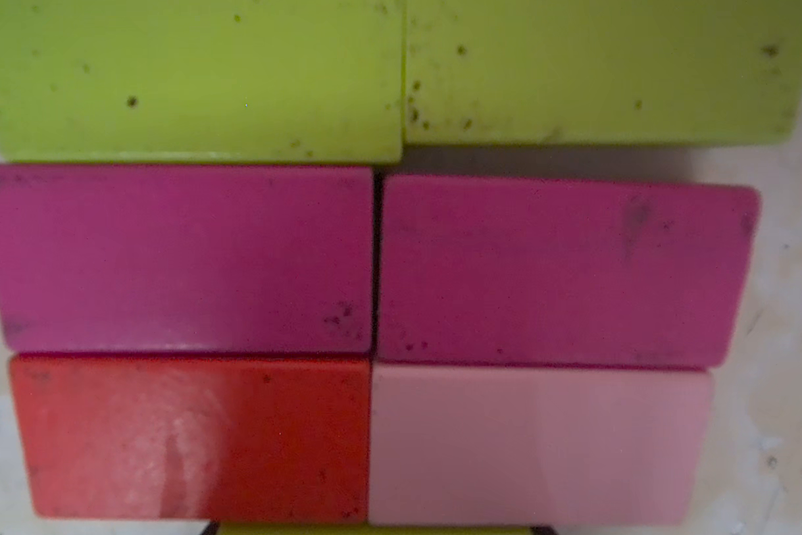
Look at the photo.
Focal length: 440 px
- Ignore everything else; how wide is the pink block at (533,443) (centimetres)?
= 2.9
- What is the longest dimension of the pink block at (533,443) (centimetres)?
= 6.0
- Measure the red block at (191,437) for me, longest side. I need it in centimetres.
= 6.0
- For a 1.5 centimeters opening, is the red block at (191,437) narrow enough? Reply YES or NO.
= NO
